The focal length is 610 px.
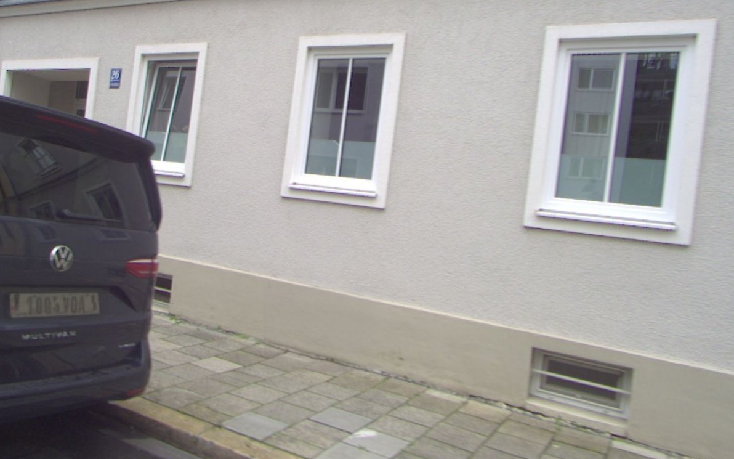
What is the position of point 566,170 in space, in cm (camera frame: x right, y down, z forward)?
(166, -48, 532)

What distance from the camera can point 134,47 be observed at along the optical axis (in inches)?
284

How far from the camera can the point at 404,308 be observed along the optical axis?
5579 millimetres

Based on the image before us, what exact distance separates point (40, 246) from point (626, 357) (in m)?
4.14

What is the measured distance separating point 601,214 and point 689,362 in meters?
1.18

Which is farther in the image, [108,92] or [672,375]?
[108,92]

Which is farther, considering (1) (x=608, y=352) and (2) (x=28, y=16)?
(2) (x=28, y=16)

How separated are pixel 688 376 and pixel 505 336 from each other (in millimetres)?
1278

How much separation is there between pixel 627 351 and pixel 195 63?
17.7 feet

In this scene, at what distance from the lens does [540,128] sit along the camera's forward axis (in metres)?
5.16

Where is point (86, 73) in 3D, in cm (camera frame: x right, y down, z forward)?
(-387, -207, 796)

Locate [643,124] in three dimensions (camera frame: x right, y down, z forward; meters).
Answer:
(3.96, -1.47, 9.25)

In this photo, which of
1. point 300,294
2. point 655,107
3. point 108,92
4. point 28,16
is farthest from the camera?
point 655,107

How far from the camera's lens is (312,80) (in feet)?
20.1

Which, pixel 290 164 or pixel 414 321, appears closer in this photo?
pixel 414 321

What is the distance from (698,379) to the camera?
182 inches

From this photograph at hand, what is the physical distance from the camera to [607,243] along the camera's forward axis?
16.2ft

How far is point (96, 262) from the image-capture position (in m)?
3.11

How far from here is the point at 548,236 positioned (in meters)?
5.11

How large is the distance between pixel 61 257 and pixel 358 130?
7.77 m

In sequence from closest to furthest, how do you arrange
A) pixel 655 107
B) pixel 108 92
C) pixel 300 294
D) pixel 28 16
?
pixel 300 294 → pixel 108 92 → pixel 28 16 → pixel 655 107

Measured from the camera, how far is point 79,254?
2971 millimetres

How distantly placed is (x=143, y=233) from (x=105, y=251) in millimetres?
356
